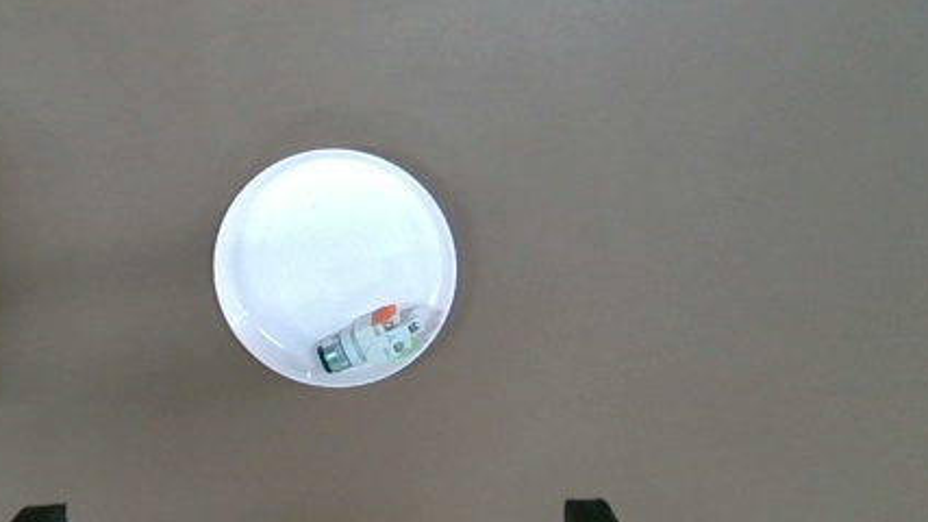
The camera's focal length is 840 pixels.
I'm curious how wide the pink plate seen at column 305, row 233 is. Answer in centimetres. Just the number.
18.6
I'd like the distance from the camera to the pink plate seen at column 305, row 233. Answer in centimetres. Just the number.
65.1
